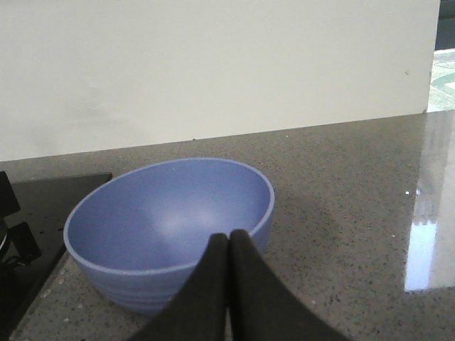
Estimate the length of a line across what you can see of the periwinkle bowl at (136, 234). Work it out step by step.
Real span ≈ 14.3 cm
Edge pixels: (85, 274), (260, 172)
Span in the image = √((260 − 85)² + (274 − 172)²) = 203 px
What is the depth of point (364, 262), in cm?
27.8
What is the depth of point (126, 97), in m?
0.548
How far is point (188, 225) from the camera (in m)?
0.322
